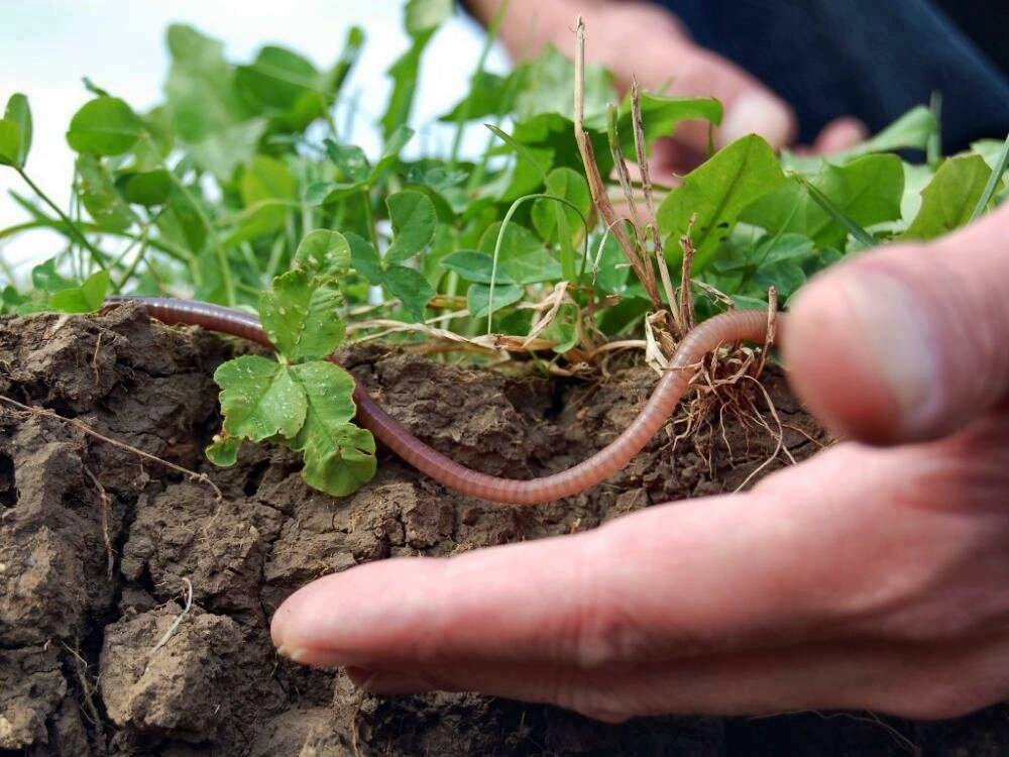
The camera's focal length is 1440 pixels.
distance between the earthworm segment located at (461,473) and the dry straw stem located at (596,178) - 2.0 inches.
